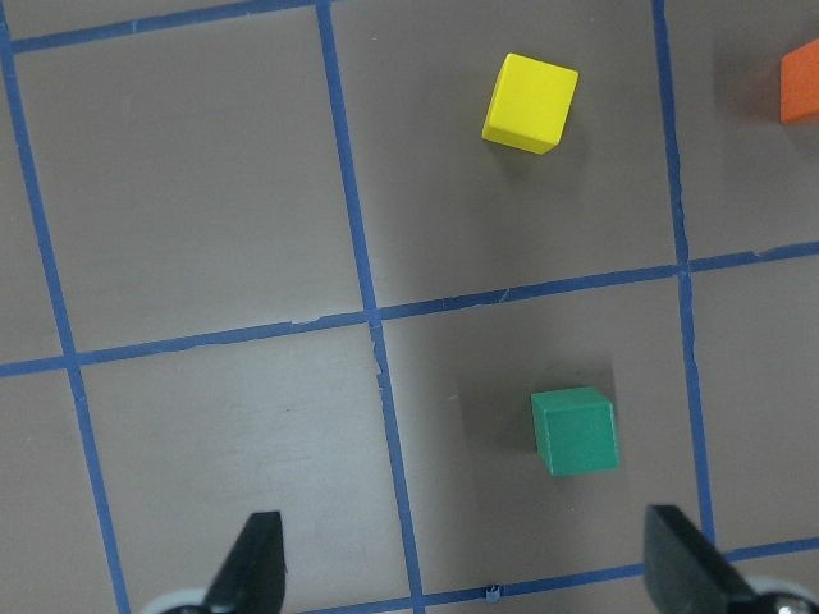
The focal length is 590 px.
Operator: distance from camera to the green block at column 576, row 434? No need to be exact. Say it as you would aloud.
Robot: forty-one centimetres
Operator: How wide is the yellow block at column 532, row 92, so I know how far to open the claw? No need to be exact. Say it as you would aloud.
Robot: five centimetres
